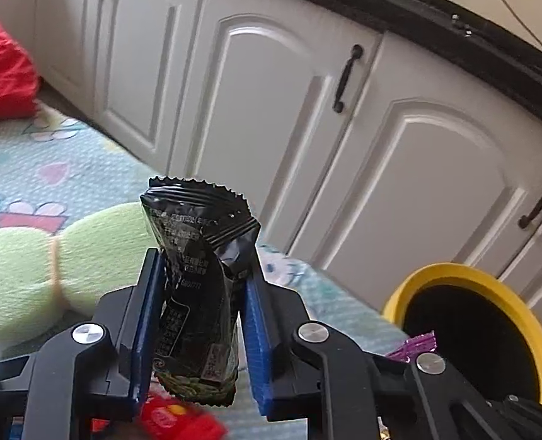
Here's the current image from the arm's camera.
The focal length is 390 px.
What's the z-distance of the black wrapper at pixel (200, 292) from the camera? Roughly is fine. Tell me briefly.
0.11 metres from the camera.
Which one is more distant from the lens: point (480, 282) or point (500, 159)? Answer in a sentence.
It's point (500, 159).
